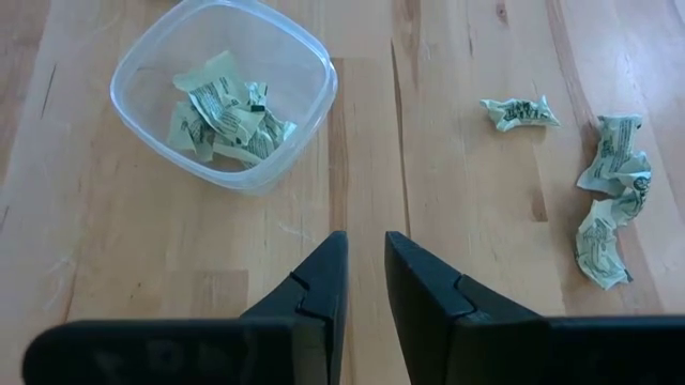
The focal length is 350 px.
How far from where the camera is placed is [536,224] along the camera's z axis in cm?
20.4

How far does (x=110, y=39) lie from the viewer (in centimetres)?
21.5

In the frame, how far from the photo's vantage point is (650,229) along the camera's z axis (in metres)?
0.21

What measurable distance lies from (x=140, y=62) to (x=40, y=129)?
9.5 centimetres

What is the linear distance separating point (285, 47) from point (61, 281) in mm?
168

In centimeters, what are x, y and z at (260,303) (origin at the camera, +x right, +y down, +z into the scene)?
(-1.5, 2.1, 6.4)

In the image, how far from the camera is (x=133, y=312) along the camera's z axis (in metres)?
0.17

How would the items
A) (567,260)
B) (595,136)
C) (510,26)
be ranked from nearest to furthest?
(567,260) → (595,136) → (510,26)

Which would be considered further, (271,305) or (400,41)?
(400,41)

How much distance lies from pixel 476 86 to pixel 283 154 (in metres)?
0.15

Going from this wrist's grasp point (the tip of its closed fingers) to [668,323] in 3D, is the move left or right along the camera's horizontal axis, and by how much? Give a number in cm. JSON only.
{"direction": "right", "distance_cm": 2.3}

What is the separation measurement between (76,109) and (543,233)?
0.28 meters

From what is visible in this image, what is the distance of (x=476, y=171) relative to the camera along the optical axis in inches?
8.29

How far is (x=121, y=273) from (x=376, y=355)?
0.14m

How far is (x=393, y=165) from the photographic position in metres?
0.21

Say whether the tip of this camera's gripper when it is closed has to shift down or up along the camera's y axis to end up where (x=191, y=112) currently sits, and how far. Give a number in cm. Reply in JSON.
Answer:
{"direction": "up", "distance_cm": 5.8}

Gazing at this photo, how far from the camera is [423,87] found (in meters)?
0.22

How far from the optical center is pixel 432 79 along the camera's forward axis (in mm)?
226

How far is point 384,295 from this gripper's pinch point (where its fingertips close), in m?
0.09

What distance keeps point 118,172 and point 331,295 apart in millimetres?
177

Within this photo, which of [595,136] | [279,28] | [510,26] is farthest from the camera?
[510,26]

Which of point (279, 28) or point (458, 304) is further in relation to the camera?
point (279, 28)

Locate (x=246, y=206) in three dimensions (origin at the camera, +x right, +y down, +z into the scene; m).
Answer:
(-0.051, 0.009, 0.193)

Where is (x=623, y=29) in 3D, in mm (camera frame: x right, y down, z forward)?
(207, -118, 252)

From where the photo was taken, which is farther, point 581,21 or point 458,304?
point 581,21

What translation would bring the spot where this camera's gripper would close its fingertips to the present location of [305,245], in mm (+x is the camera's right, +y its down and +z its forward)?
(-29, 11, 81)

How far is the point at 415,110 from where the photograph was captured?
21.9 centimetres
